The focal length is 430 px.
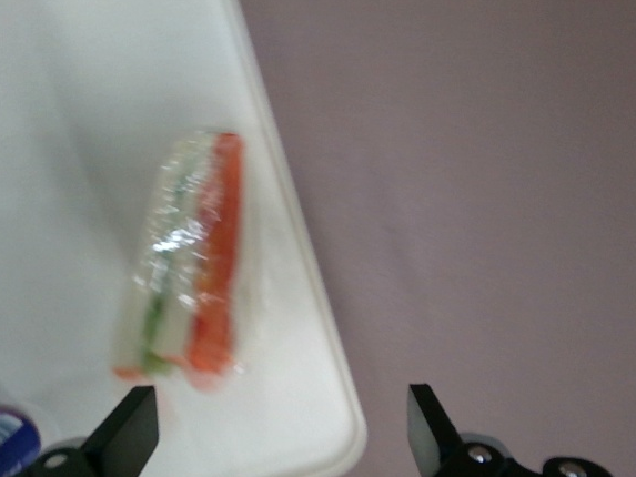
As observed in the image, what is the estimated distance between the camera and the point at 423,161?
0.280 m

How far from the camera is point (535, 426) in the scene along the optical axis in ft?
1.028

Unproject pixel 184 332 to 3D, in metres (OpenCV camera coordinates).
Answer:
(-0.058, 0.041, 0.184)

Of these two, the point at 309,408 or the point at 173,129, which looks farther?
the point at 309,408

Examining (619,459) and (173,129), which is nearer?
(173,129)

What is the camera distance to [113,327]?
0.277 metres

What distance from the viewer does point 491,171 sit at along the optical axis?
0.284 metres

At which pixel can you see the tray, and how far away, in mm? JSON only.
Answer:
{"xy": [64, 108], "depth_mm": 257}

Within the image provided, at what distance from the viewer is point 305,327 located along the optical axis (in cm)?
28.7

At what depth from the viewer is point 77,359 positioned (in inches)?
10.94

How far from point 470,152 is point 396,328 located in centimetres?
12.8

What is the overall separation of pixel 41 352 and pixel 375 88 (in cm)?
27.6

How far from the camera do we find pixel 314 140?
10.72 inches

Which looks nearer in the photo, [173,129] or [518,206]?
[173,129]

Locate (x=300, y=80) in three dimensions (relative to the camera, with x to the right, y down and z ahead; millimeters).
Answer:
(-11, -98, 267)

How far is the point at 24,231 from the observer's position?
0.868 feet

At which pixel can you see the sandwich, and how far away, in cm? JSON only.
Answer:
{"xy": [192, 257], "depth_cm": 20.1}

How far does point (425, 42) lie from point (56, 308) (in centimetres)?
29.1

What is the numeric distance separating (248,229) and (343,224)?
0.062 metres
